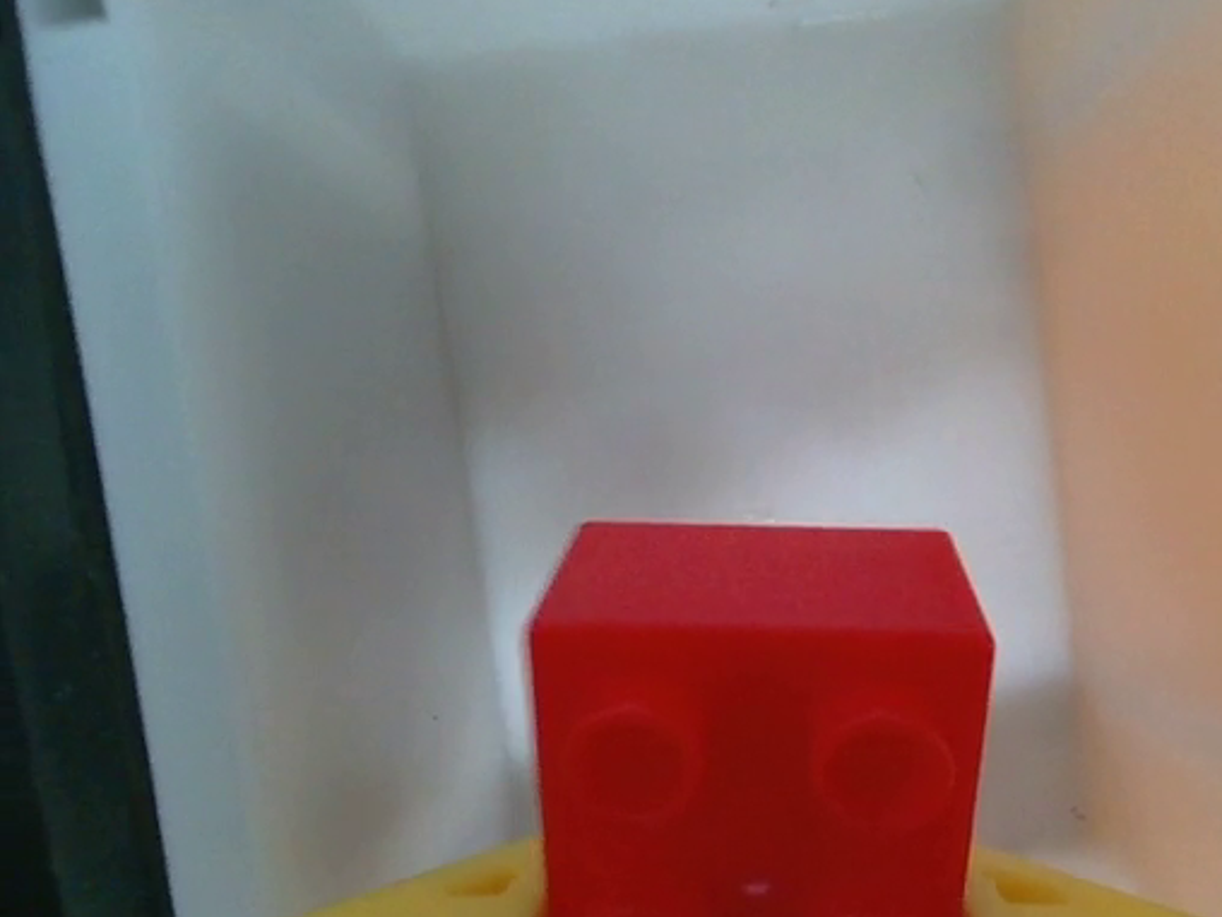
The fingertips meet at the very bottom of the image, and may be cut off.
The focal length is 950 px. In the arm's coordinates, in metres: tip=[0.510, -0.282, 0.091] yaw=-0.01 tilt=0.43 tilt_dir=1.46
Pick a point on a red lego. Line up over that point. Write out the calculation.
Red lego: pixel (761, 699)
Where the gripper would land: (757, 885)
Gap right in the image: about -0.001 m
Gap up in the image: about 0.024 m
Image right, in the arm's axes = (cos(yaw), sin(yaw)) = (cos(-0.01), sin(-0.01)) = (1.000, -0.010)
Image up, in the arm's axes = (-sin(yaw), cos(yaw)) = (0.010, 1.000)
Move = gap right * image right + gap up * image up = -0.001 * (1.000, -0.010) + 0.024 * (0.010, 1.000) = (-0.001, 0.024) m
New position = tip + move = (0.510, -0.282) + (-0.001, 0.024) = (0.509, -0.258) m
Distance to move = sqrt((-0.001)^2 + 0.024^2) = 0.024 m
Already lined up (within 0.02 m)? 0.024 >= 0.02, so no
